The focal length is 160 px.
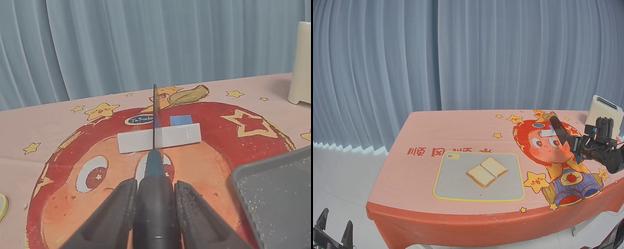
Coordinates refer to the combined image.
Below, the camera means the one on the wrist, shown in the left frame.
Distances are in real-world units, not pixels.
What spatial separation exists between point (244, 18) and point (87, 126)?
3.153 feet

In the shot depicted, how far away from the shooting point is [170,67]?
86.9 centimetres

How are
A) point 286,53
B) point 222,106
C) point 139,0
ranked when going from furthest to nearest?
1. point 286,53
2. point 139,0
3. point 222,106

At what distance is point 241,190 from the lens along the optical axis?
0.471ft

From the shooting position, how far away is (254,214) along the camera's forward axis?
11.9cm

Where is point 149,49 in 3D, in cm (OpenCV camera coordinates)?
(-3.2, -40.8, 82.0)

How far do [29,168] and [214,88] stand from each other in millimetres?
417

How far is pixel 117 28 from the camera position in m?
0.769

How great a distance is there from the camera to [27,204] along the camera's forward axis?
161 millimetres

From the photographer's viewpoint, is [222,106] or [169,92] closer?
[222,106]

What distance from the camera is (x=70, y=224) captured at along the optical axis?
5.62 inches

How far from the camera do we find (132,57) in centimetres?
84.7

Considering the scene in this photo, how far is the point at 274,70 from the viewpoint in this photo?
0.831 metres

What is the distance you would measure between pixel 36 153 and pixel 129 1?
2.665 ft

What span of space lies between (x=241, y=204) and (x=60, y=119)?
15.08 inches

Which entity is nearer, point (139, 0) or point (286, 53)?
point (139, 0)

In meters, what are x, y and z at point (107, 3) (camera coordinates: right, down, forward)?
(-0.269, -0.653, 0.711)
